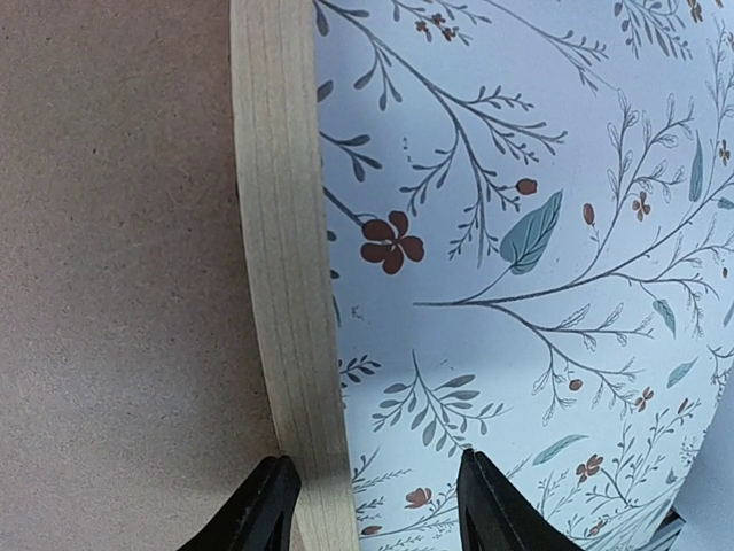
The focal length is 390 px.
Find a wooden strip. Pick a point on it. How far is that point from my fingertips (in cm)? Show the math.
Where the fingertips would meet: at (374, 474), depth ≈ 9.3 cm
Wooden strip: at (273, 79), depth ≈ 8.4 cm
Ahead = object depth - fingertip depth = 8.4 - 9.3 = -0.9 cm
Right of the fingertips ≈ -2.4 cm
Down from the fingertips ≈ -9.8 cm
Straight-line distance = sqrt(ahead^2 + right^2 + down^2) = sqrt((-0.9)^2 + (-2.4)^2 + (-9.8)^2) = 10.1 cm
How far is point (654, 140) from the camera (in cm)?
12.8
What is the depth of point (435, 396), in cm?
12.9
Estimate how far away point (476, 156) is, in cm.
11.3
